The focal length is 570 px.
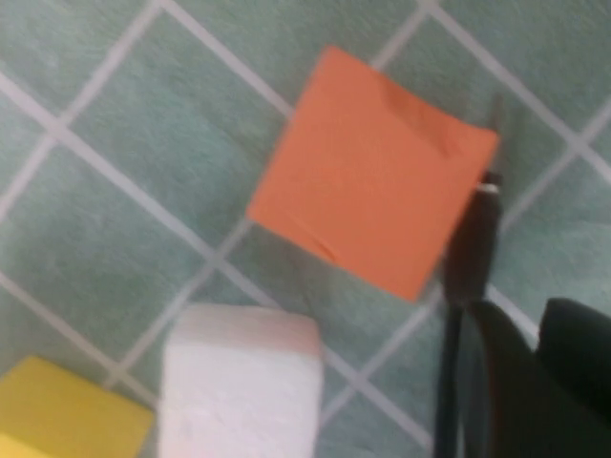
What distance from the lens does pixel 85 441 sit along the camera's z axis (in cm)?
12.6

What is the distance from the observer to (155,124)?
0.139 metres

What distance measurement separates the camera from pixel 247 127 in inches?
5.47

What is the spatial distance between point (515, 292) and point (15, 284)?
0.126 metres

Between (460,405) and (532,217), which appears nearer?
(460,405)

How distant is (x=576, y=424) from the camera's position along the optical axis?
0.072 metres

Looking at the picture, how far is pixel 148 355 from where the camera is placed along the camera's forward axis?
0.149 metres

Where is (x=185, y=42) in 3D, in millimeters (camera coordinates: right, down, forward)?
(-26, -46, 137)

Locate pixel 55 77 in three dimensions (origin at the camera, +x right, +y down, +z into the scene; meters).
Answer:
(-0.057, -0.038, 0.138)

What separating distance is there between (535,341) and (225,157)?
92mm

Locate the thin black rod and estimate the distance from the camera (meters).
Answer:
[468,277], 0.143 meters

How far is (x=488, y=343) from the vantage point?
0.316 feet

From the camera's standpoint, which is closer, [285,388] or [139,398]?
[285,388]

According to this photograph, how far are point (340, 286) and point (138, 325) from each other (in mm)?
52

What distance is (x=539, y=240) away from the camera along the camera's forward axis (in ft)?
0.475

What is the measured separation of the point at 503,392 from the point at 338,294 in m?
0.067

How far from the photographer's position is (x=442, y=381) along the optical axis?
0.488 ft

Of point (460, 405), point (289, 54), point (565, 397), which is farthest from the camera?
point (289, 54)
